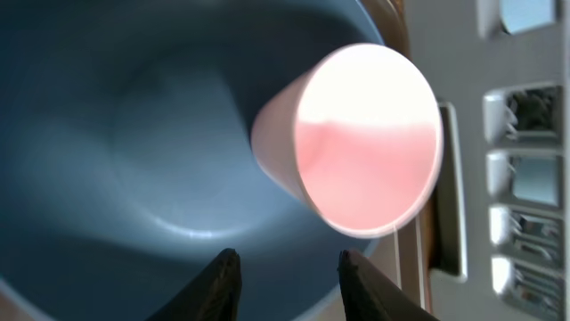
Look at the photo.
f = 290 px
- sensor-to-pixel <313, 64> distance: 192 mm
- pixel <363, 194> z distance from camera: 144 mm
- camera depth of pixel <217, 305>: 74 mm
